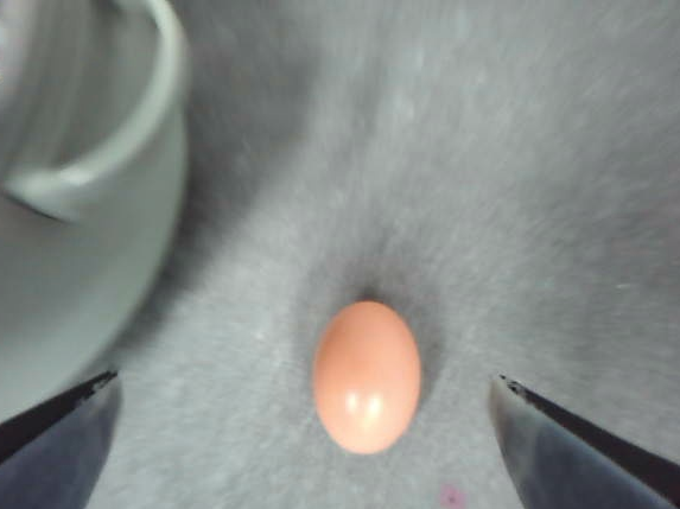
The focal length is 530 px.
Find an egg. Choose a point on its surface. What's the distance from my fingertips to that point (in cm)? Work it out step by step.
Where the fingertips would meet: pixel (316, 386), depth ≈ 13.4 cm
Egg: pixel (367, 364), depth ≈ 19.9 cm
Ahead = object depth − fingertip depth = 19.9 − 13.4 = 6.5 cm
Right of the fingertips ≈ 1.9 cm
Down from the fingertips ≈ 0.5 cm
Straight-line distance = √(ahead² + right² + down²) = √(6.5² + 1.9² + 0.5²) = 6.8 cm
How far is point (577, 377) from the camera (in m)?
0.225
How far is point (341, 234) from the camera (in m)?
0.247
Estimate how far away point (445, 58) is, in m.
0.259
